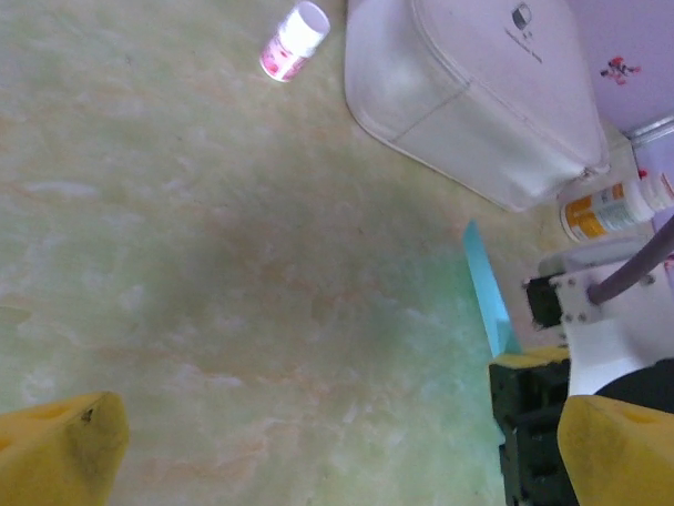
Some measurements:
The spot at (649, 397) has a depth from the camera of 12 cm.
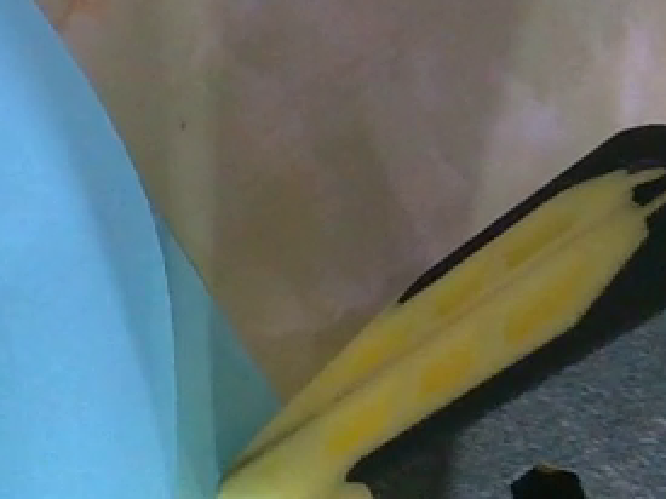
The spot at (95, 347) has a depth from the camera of 11 cm.
